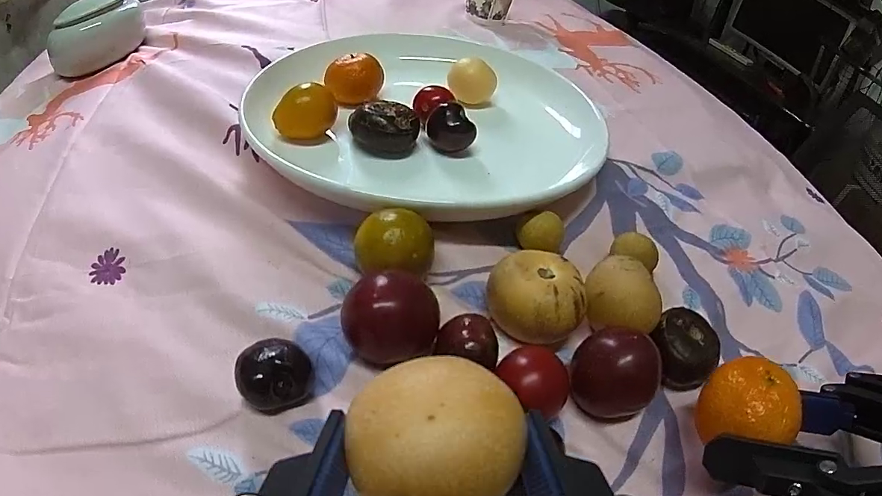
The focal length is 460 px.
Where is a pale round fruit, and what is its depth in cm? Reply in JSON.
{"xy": [435, 430], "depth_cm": 9.8}
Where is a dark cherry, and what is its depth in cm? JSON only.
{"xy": [274, 373], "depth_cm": 16.7}
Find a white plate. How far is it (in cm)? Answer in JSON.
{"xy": [539, 144], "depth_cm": 31.5}
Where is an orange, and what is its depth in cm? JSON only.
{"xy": [751, 397], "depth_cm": 13.6}
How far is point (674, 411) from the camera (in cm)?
19.2
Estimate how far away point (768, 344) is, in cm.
22.5
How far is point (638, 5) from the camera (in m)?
1.065
